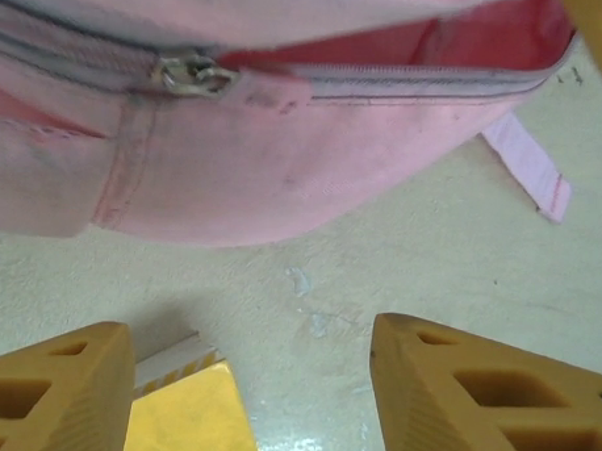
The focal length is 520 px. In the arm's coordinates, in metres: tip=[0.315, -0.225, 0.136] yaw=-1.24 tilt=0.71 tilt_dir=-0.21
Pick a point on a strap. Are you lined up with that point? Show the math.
Strap: at (521, 153)
Going straight down, the gripper lands at: (128, 282)
Error right in the image ≈ 0.220 m
Error up in the image ≈ 0.063 m
Image right, in the arm's axes = (cos(yaw), sin(yaw)) = (cos(-1.24), sin(-1.24)) = (0.325, -0.946)
Image up, in the arm's axes = (-sin(yaw), cos(yaw)) = (0.946, 0.325)
Move = error right * image right + error up * image up = 0.220 * (0.325, -0.946) + 0.063 * (0.946, 0.325) = (0.131, -0.188) m
Goal = tip + move = (0.315, -0.225) + (0.131, -0.188) = (0.446, -0.413) m
Distance to move = sqrt(0.131^2 + (-0.188)^2) = 0.229 m
Lined up (within 0.02 m)? 0.229 >= 0.02, so no
